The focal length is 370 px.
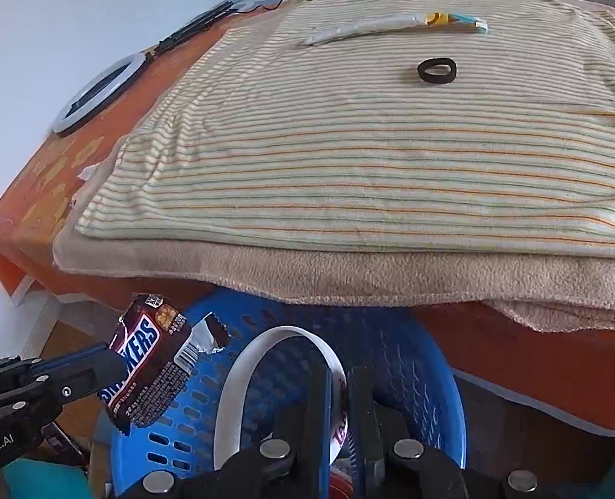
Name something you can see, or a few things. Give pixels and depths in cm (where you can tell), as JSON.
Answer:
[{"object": "bed", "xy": [571, 390], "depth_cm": 22.4}, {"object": "long tube", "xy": [395, 25], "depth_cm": 33.9}, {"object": "basket", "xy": [425, 401]}, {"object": "black band", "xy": [436, 71]}, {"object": "striped towel", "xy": [389, 159], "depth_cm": 23.5}, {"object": "ring light", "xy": [98, 97]}]

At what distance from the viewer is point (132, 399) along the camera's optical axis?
172 millimetres

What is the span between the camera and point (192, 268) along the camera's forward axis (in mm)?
232

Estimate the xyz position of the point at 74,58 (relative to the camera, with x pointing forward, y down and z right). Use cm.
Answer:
(73.4, -50.6, -61.0)

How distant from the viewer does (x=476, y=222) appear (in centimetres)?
18.3

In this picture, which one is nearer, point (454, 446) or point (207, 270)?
point (454, 446)

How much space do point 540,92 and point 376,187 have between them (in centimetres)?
16.9

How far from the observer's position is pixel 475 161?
0.696ft

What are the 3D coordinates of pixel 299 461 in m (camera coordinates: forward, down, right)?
(0.075, 0.048, -0.003)

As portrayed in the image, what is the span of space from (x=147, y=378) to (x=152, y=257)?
0.10 m

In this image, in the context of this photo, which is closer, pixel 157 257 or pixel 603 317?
pixel 603 317

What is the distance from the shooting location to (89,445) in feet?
1.45

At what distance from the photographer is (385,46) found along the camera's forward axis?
0.34 m

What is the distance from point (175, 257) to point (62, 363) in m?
0.11

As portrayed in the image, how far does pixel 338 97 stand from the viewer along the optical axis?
11.63 inches

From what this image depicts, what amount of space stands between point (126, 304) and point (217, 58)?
1.200 ft

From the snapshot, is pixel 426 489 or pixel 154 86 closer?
pixel 426 489

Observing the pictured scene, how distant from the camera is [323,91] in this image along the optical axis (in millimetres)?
311
